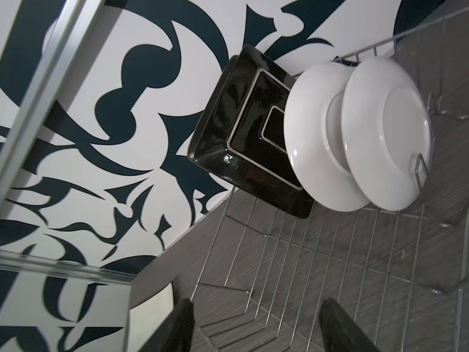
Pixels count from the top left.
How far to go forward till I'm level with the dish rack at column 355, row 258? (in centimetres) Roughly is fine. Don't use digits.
seventeen centimetres
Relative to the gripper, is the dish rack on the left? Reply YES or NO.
NO
